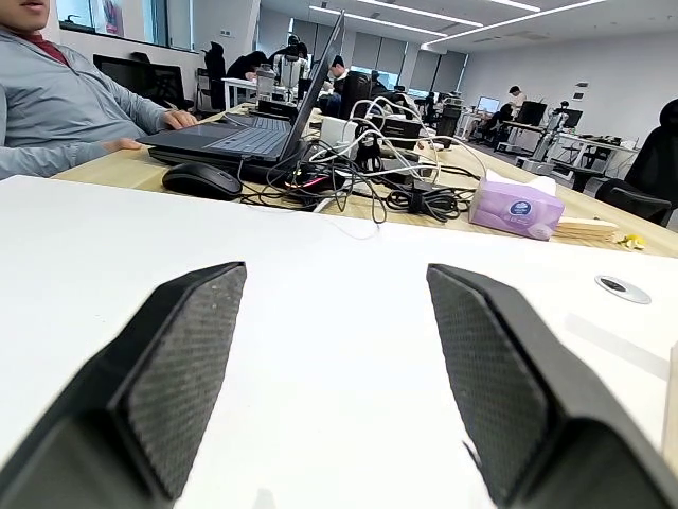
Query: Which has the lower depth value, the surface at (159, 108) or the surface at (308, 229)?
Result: the surface at (308, 229)
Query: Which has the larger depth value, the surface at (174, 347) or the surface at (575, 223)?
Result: the surface at (575, 223)
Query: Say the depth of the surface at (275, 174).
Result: 0.546 m
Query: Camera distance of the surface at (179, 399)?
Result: 0.063 m
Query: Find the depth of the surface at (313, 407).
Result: 0.190 m
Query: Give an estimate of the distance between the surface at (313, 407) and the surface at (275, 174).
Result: 0.439 m
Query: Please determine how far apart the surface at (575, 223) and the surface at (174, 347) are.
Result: 0.679 m
